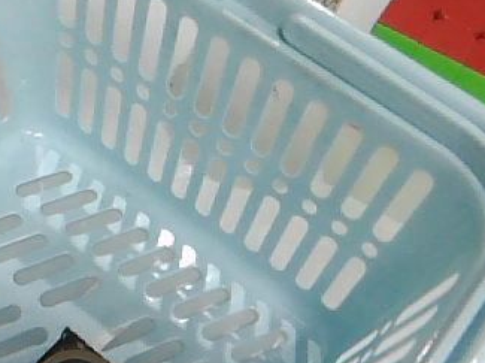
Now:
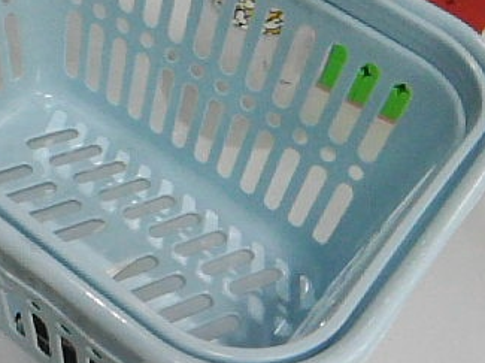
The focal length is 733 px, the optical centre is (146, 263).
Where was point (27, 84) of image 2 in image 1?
[16, 123]
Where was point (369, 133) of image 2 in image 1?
[385, 214]
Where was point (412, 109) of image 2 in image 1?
[433, 199]
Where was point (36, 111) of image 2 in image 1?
[26, 152]
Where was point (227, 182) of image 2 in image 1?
[230, 238]
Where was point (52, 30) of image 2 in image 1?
[42, 70]
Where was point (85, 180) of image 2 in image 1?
[79, 231]
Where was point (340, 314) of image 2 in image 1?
out of view
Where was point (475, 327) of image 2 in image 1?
out of view
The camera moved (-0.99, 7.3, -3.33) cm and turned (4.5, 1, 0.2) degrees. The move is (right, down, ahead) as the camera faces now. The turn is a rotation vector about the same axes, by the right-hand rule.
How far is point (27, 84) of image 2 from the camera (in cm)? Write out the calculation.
Match in image 1: (16, 123)
Lens distortion: small
Without the rotation = (16, 123) rotated by (-4.5, -1, -0.2) degrees = (4, 182)
Disparity in y = 182 - 84 = 98 px
Pixels from centre = 182 - 263 = -81 px
Depth = (focal length * move down - pixels from centre * move ahead) / disparity = (733 * 7.3 - (-81) * (-3.33)) / 98 = (5350.9 - 269.73) / 98 = 5081.17 / 98 = 51.8 cm
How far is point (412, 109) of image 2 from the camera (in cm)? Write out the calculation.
Match in image 1: (433, 199)
Lens distortion: small
Without the rotation = (433, 199) rotated by (-4.5, -1, -0.2) degrees = (417, 256)
Disparity in y = 256 - 109 = 147 px
Pixels from centre = 256 - 263 = -7 px
Depth = (focal length * move down - pixels from centre * move ahead) / disparity = (733 * 7.3 - (-7) * (-3.33)) / 147 = (5350.9 - 23.31) / 147 = 5327.59 / 147 = 36.2 cm
